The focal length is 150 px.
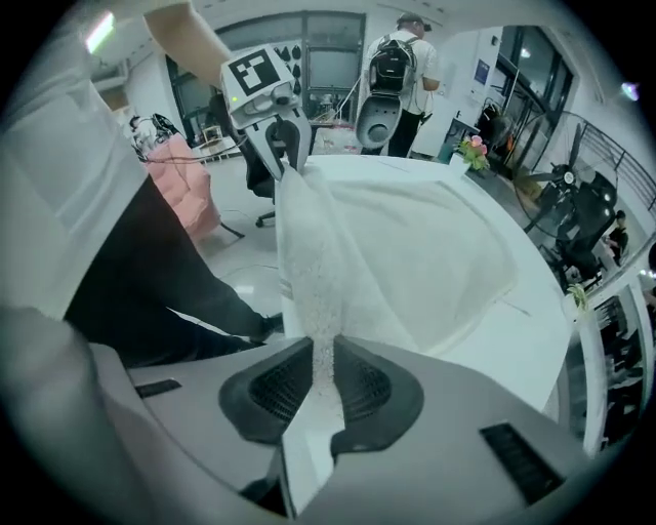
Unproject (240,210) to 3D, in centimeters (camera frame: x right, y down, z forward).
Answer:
(-86.8, -50.1, 140.7)

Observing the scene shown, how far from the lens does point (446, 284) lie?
0.573 ft

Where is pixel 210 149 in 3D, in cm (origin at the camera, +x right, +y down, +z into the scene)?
(-223.0, -214.3, 218.1)

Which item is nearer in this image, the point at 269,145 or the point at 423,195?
the point at 269,145

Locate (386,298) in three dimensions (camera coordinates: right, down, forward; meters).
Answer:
(0.067, 0.043, 0.162)

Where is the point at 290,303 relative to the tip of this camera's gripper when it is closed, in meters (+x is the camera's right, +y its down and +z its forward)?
(-0.030, -0.009, 0.049)

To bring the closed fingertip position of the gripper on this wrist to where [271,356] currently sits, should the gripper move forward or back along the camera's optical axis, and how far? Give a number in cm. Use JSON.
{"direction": "back", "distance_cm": 2.9}

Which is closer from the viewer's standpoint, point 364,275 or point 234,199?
point 364,275

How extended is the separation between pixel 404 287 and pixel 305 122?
282 mm

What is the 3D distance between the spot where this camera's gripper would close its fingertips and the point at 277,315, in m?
0.833

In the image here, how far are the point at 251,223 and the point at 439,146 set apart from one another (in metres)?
3.092

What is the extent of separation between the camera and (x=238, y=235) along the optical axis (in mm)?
1196

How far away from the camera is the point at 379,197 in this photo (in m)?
0.275

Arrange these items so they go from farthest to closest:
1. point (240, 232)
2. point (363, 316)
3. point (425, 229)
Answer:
point (240, 232) → point (425, 229) → point (363, 316)

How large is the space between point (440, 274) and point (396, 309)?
9.1cm

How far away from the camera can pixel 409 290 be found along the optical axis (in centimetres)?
16.9

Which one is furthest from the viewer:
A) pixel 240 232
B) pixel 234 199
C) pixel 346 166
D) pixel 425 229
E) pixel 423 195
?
pixel 234 199

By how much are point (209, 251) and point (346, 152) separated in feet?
7.773

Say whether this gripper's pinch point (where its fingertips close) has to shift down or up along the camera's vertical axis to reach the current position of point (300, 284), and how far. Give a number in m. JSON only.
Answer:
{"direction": "up", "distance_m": 0.032}

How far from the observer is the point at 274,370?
0.218 ft

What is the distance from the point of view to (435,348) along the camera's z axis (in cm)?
13.2

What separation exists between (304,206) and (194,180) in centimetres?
116.5

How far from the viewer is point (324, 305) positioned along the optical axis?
12.6 centimetres

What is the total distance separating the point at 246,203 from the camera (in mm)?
1474

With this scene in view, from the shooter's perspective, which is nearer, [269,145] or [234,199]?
[269,145]

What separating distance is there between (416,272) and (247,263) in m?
1.120

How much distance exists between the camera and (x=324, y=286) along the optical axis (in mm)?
133
